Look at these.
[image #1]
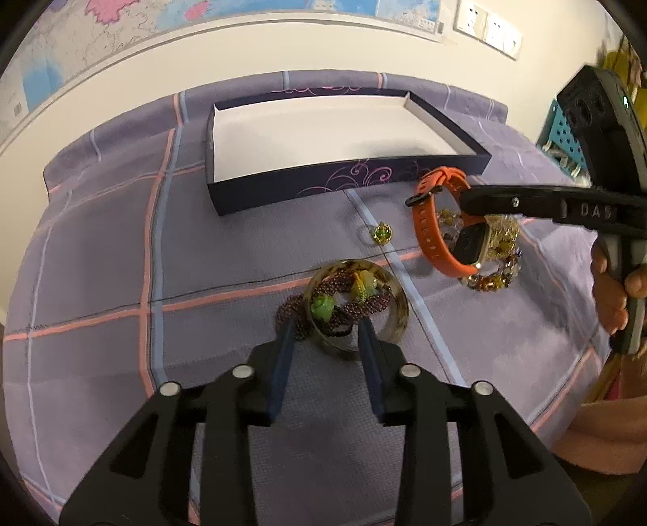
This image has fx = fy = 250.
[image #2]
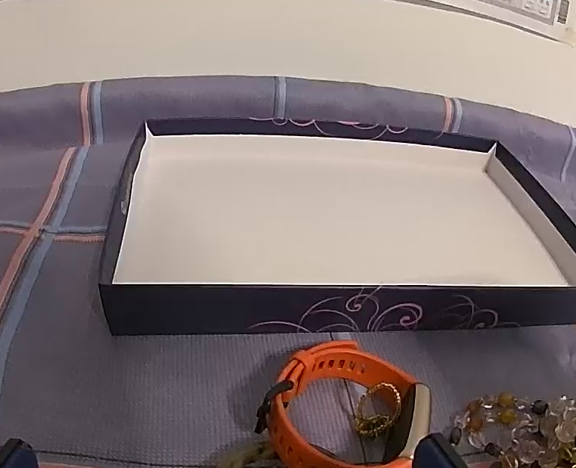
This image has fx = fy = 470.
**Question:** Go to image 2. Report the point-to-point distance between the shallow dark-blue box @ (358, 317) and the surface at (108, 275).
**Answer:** 118 mm

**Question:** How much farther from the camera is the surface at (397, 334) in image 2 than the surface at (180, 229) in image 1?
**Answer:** 57 mm

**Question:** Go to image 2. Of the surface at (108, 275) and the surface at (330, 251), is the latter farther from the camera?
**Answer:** Yes

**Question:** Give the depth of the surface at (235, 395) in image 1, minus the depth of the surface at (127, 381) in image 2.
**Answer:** -118 mm

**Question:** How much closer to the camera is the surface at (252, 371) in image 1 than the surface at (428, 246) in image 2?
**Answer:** 213 mm

